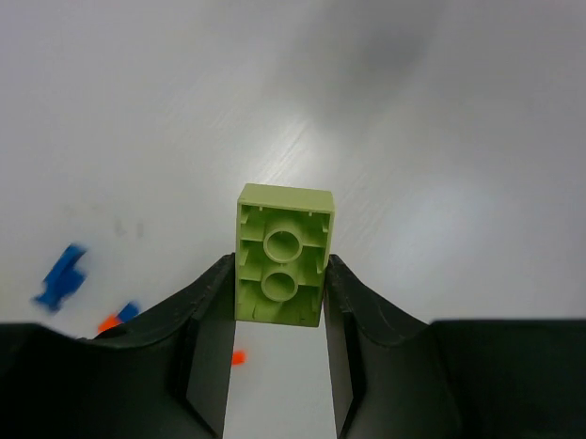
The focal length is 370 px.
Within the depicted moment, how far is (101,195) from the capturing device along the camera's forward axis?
0.29m

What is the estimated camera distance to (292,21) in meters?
0.33

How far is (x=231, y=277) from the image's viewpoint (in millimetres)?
127

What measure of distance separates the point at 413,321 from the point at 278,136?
0.26 meters

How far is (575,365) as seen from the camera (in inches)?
1.23

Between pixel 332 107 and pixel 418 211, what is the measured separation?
125 millimetres

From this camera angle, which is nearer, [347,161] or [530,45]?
[347,161]

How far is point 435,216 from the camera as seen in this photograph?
0.35 m

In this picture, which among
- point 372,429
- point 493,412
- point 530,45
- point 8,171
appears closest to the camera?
point 493,412

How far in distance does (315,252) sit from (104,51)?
0.28 meters

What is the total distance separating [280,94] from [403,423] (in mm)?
310

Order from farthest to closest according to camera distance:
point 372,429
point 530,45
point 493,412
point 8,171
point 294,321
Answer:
point 530,45 > point 8,171 > point 294,321 > point 372,429 > point 493,412

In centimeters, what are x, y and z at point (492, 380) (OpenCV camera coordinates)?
(1.7, 1.4, 3.1)

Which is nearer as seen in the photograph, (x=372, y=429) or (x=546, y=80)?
(x=372, y=429)

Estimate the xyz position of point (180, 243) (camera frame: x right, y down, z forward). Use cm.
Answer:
(-9.3, 1.9, 30.5)

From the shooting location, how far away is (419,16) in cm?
35.7

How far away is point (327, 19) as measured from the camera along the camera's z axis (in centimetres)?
33.9

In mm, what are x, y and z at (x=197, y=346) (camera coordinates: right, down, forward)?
(-21, 28, 82)

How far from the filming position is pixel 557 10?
0.39 meters

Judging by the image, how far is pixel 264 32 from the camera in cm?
32.7

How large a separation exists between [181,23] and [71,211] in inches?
7.12

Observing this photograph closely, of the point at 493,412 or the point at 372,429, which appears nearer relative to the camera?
the point at 493,412

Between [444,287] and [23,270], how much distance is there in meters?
0.36
